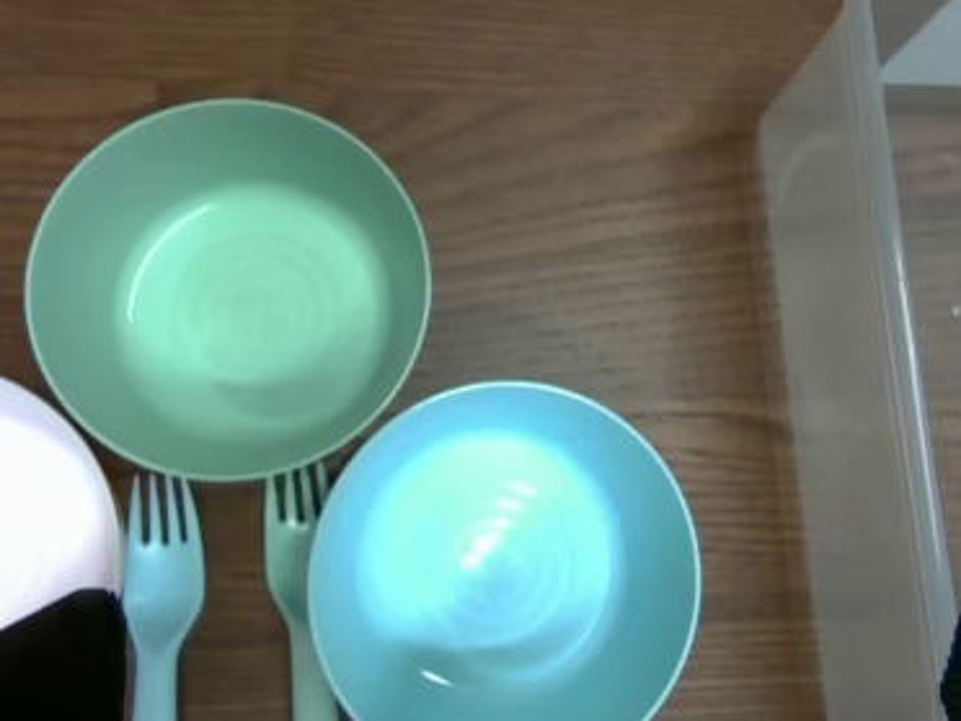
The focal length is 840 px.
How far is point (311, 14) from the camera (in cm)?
32.5
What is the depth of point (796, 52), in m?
0.357
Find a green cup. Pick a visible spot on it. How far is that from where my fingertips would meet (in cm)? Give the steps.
Where the fingertips would meet: at (531, 633), depth ≈ 9.5 cm
Green cup: at (231, 257), depth ≈ 30.0 cm
Ahead = object depth - fingertip depth = 30.0 - 9.5 = 20.5 cm
Right of the fingertips ≈ -11.0 cm
Down from the fingertips ≈ -6.2 cm
Straight-line distance = √(ahead² + right² + down²) = √(20.5² + (-11.0)² + (-6.2)²) = 24.1 cm
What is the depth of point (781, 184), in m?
0.323
